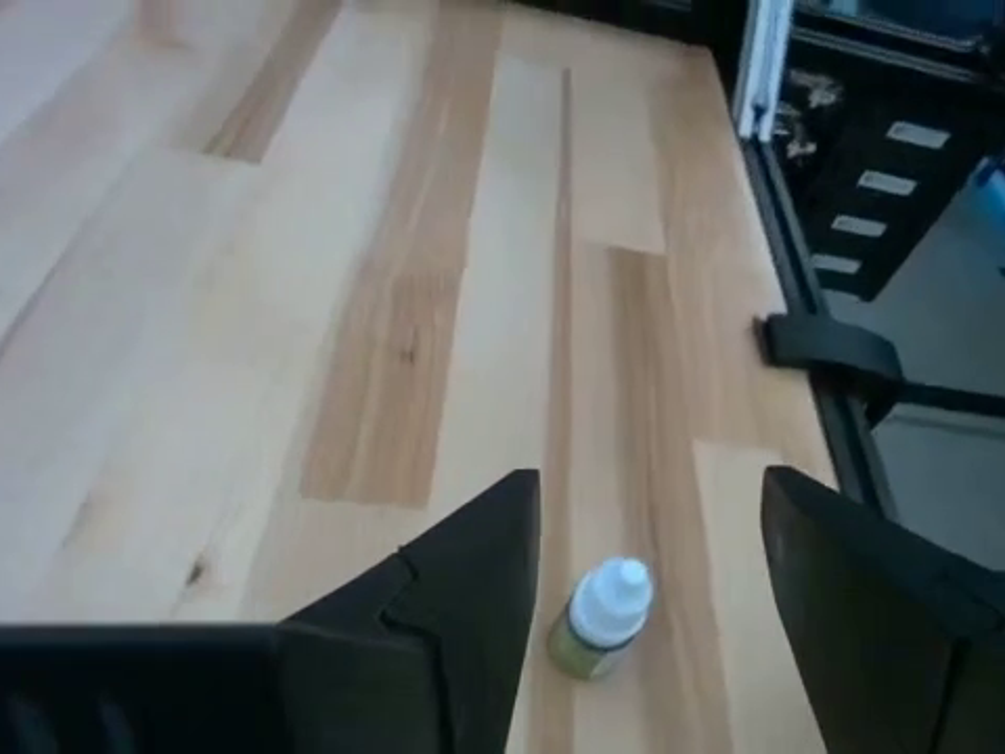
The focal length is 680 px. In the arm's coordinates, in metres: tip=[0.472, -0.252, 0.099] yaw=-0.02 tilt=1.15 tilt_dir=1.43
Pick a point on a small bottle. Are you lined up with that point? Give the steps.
Small bottle: at (601, 621)
Where the gripper would land if lowered straight down: (540, 708)
Offset right in the picture ≈ 0.007 m
Offset up in the picture ≈ 0.008 m
Picture right, in the arm's axes = (cos(yaw), sin(yaw)) = (cos(-0.02), sin(-0.02)) = (1.000, -0.020)
Picture up, in the arm's axes = (-sin(yaw), cos(yaw)) = (0.020, 1.000)
Move = offset right × picture right + offset up × picture up = 0.007 × (1.000, -0.020) + 0.008 × (0.020, 1.000) = (0.007, 0.008) m
Target = tip + move = (0.472, -0.252) + (0.007, 0.008) = (0.479, -0.244) m
Distance to move = √(0.007² + 0.008²) = 0.011 m
Lined up (within 0.02 m)? 0.011 < 0.02, so yes
